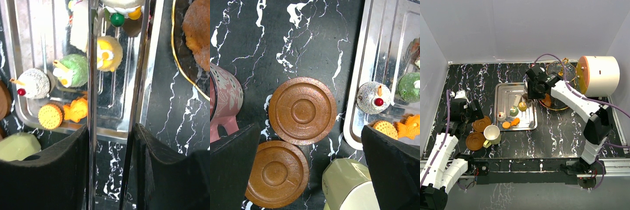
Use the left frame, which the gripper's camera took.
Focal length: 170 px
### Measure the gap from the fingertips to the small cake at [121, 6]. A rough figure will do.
96 mm.

